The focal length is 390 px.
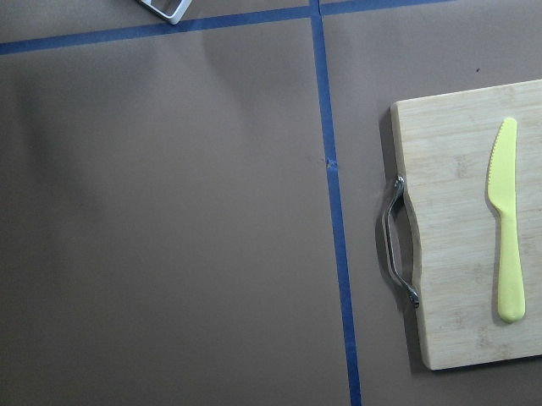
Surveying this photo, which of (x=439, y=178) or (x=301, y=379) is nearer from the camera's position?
(x=439, y=178)

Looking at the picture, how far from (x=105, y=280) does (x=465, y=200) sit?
32.5 centimetres

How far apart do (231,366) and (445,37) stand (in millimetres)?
351

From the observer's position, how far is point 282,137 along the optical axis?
350mm

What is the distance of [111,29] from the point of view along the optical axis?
346 mm

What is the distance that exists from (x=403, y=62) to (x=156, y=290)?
0.300 meters

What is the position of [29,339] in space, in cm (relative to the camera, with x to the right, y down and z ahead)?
(-22.1, 12.3, 35.8)

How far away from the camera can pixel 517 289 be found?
33.7 centimetres

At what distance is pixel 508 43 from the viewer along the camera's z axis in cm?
34.5

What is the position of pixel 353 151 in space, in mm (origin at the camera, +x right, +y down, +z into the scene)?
(73, -48, 351)

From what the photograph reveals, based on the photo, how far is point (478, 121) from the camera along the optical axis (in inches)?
13.15

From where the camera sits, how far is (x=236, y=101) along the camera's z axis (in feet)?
1.145

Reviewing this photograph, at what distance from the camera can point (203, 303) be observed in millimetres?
357

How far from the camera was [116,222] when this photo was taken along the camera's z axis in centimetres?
35.4

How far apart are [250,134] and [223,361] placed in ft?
0.682

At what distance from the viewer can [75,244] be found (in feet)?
1.163

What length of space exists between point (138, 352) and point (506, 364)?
0.336m

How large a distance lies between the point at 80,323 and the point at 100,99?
203 mm

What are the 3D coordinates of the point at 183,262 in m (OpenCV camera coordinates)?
(-0.079, 0.052, 0.355)
